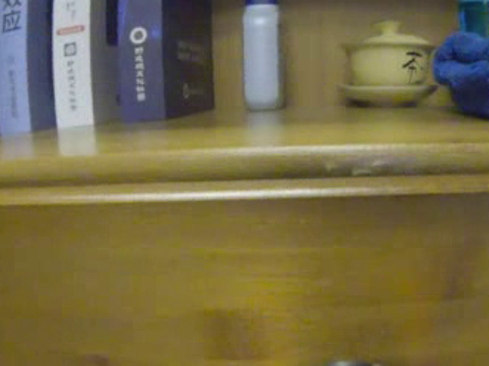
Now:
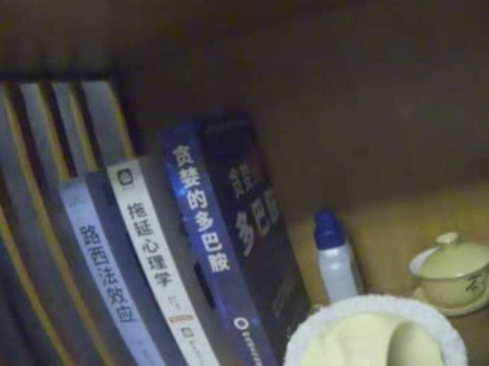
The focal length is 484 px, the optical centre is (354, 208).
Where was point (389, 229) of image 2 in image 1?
[322, 29]
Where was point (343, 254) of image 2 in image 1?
[272, 13]
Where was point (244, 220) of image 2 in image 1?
out of view
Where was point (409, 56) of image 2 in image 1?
out of view
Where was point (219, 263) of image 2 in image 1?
out of view
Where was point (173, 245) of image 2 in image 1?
out of view
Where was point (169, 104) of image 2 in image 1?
out of view
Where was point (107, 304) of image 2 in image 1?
out of view
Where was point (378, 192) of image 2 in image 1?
out of view
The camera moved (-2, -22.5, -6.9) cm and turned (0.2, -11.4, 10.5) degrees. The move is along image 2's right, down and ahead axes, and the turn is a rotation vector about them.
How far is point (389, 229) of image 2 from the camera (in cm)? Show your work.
In image 1: (322, 29)
Lens distortion: too large to triangulate
Depth by eye: about 53.1 cm
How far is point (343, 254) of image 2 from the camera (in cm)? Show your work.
In image 1: (272, 13)
Lens distortion: too large to triangulate
Depth by eye: about 44.7 cm
